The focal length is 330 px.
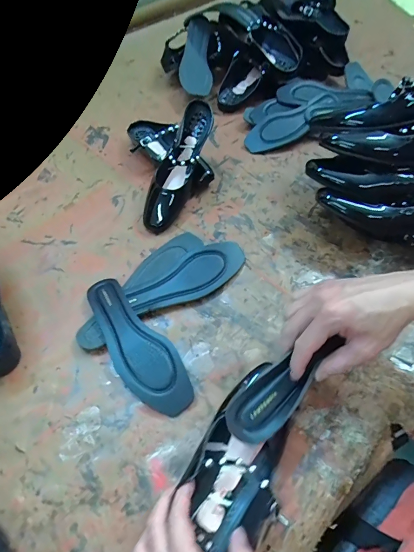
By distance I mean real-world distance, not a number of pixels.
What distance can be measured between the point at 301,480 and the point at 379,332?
19.5cm

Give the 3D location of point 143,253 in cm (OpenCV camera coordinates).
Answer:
(-10.9, -3.9, 57.2)

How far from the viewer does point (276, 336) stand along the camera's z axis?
47.3cm

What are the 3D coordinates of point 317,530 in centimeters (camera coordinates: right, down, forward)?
(11.7, 27.0, 35.5)

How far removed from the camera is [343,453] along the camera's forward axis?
38.8 centimetres

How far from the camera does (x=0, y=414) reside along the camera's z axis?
0.432 metres

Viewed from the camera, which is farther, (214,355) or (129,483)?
(214,355)

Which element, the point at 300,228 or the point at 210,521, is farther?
the point at 300,228

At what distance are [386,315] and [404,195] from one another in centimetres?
27.2

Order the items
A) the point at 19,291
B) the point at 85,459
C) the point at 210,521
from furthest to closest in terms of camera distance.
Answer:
the point at 19,291, the point at 85,459, the point at 210,521

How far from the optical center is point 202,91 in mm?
793

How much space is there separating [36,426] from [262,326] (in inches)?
12.66

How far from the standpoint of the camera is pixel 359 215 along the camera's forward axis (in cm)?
49.0

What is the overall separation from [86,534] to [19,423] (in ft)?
0.510

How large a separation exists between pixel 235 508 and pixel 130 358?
8.36 inches

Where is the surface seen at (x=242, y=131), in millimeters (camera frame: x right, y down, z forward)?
(80, -323, 748)

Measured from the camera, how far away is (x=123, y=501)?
0.375 metres

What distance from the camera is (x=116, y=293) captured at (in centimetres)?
51.5

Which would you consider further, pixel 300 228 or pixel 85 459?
pixel 300 228

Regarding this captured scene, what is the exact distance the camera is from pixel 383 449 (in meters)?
0.417

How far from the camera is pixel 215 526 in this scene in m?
0.351

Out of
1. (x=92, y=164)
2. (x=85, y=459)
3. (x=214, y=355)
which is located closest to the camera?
(x=85, y=459)

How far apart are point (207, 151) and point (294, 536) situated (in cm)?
65.5
